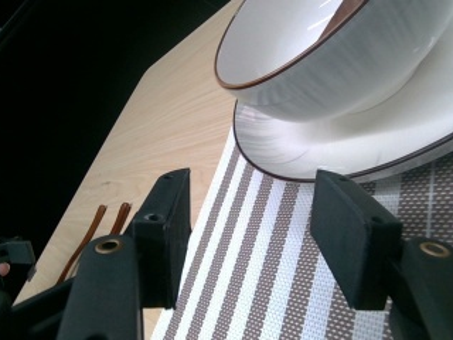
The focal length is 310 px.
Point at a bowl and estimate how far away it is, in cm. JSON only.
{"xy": [316, 57], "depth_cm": 10.5}
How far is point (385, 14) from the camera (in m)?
0.097
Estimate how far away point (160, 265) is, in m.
0.074
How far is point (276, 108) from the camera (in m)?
0.136
